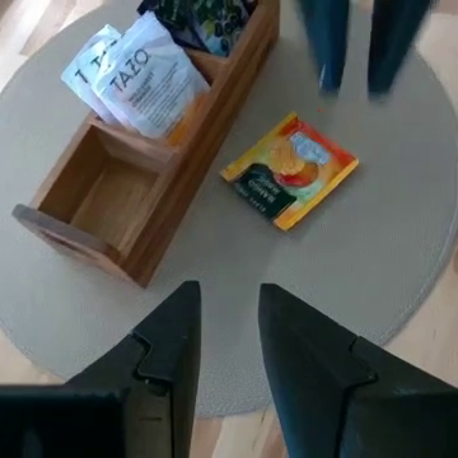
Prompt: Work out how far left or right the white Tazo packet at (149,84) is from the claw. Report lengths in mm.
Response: 43 mm left

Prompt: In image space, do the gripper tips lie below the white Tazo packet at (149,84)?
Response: yes

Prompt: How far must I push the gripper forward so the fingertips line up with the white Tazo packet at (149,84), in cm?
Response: ~19.1 cm

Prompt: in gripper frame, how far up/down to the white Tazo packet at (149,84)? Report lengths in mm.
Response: 55 mm up

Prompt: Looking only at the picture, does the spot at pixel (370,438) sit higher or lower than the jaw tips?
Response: lower

